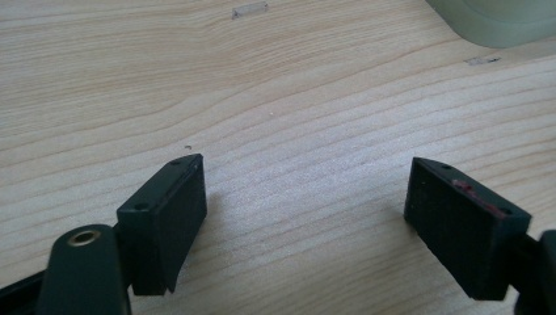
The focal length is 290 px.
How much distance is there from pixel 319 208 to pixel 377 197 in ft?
0.07

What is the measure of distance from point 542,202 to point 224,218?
4.68 inches

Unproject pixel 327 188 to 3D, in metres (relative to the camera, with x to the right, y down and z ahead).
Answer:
(0.019, 0.012, 0.109)

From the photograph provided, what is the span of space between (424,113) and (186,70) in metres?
0.11

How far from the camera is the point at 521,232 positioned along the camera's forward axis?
2.36 inches

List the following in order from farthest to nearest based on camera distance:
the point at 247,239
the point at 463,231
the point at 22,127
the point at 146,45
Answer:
1. the point at 146,45
2. the point at 22,127
3. the point at 247,239
4. the point at 463,231

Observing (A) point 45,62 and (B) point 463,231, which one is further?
(A) point 45,62

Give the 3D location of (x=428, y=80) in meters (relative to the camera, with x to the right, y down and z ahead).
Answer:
(0.072, -0.037, 0.136)

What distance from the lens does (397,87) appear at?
0.13 metres

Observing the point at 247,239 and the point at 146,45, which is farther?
the point at 146,45

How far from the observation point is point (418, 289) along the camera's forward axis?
9.2 centimetres

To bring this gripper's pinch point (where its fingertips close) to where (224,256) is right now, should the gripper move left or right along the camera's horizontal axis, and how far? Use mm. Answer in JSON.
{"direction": "left", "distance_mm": 28}

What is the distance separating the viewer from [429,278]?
0.09 meters

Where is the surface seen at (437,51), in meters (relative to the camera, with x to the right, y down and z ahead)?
(0.082, -0.055, 0.146)

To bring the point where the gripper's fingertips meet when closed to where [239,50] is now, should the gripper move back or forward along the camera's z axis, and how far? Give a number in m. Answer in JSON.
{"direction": "forward", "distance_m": 0.031}

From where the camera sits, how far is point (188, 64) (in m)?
0.14

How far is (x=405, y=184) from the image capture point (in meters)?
0.11

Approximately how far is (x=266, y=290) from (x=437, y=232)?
0.05 m

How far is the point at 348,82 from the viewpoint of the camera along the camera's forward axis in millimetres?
135

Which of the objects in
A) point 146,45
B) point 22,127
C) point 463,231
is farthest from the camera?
point 146,45

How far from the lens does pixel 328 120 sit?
4.88 inches

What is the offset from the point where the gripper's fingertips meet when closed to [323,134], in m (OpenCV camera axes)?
(0.009, -0.017, 0.007)

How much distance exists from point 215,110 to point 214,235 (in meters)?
0.06

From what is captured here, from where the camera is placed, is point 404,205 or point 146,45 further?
point 146,45

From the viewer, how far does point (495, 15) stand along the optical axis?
0.448ft

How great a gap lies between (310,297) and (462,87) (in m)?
0.12

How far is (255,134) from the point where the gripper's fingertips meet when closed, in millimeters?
27
